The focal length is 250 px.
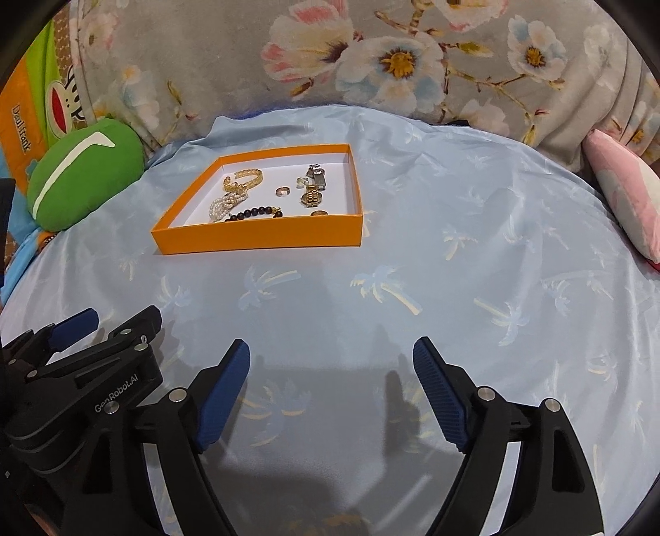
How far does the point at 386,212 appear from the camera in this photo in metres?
0.256

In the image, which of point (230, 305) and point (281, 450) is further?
point (230, 305)

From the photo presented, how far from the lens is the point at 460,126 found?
0.428 meters

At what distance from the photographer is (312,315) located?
0.169 metres

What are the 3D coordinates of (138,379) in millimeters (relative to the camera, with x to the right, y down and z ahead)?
(-82, 44, 79)

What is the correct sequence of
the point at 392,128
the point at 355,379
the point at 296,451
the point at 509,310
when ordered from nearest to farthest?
the point at 296,451, the point at 355,379, the point at 509,310, the point at 392,128

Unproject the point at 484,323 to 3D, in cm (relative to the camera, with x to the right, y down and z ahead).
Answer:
(10.8, 3.3, 15.5)

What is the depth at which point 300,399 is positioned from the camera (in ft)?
0.420

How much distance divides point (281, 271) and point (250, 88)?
0.454 metres

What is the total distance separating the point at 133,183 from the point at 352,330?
519 millimetres

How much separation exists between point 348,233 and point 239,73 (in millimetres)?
455

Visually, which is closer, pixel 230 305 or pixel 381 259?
pixel 230 305

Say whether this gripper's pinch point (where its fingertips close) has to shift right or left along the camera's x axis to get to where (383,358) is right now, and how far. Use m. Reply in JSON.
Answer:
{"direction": "right", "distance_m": 0.029}

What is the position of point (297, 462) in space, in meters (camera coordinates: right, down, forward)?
(-0.017, 0.092, 0.102)

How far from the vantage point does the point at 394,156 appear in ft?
1.130

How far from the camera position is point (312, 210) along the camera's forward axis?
0.268m

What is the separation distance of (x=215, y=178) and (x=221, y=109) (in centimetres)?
24.7

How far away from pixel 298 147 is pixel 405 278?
269 mm

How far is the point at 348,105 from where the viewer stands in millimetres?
441

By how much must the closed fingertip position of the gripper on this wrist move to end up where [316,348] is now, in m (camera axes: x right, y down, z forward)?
(-0.010, 0.007, 0.022)

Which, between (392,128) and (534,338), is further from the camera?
(392,128)

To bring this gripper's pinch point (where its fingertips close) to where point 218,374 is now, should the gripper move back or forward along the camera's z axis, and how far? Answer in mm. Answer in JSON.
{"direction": "back", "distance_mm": 47}

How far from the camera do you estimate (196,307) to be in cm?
17.7

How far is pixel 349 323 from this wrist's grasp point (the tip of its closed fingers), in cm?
3.6

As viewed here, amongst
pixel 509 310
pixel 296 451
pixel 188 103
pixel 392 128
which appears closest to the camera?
pixel 296 451

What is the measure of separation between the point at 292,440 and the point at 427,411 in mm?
73

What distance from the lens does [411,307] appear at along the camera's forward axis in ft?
0.558
